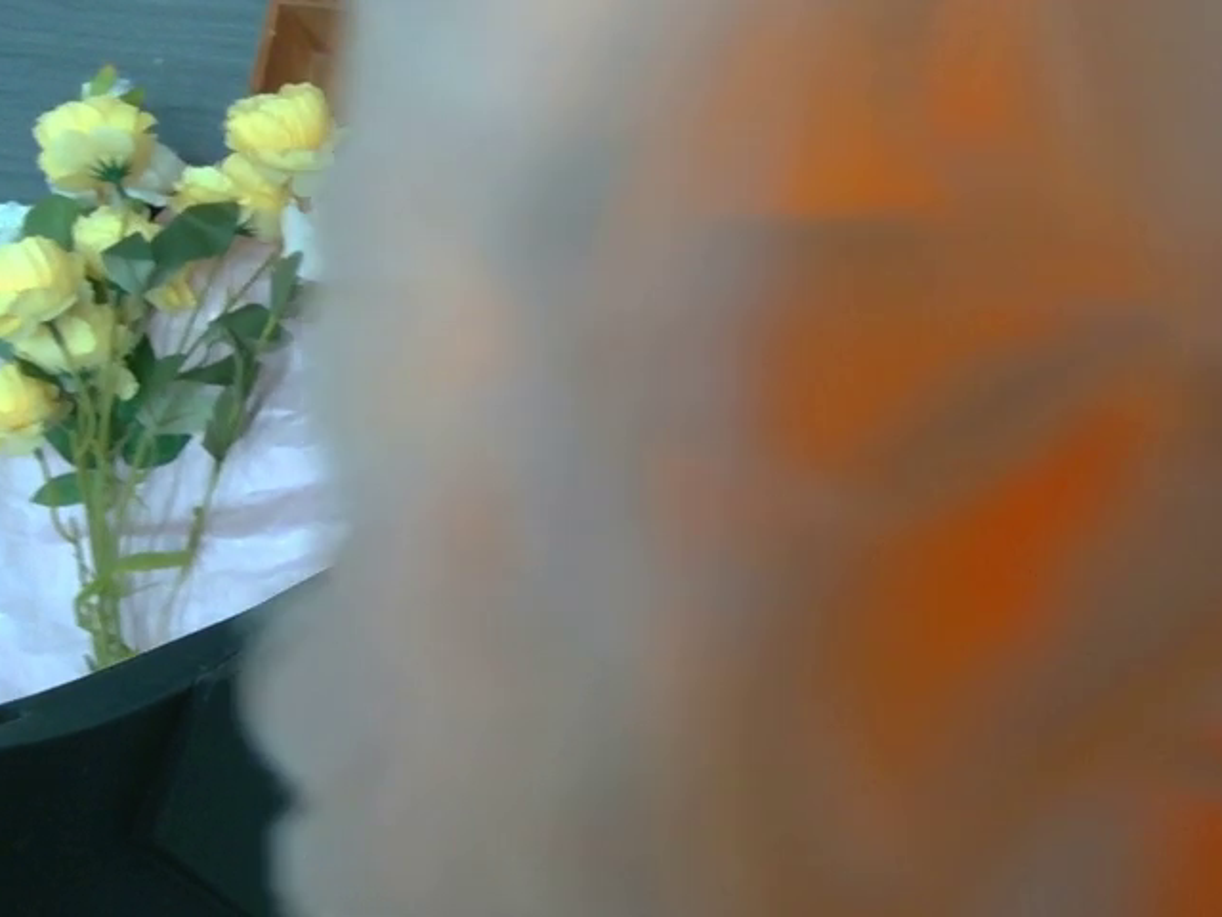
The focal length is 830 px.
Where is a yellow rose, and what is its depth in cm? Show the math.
Pixel: (21, 281)
Edges: (3, 245), (28, 331)
Span in the image = √((28 - 3)² + (331 - 245)²) = 90 px
Physical span ≈ 4.2 cm
Depth = focal length · physical span / span in the image = 830 · 4.2 / 90 = 38.7 cm
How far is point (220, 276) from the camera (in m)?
0.461
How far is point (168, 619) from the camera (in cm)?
45.9
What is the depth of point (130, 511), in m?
0.464
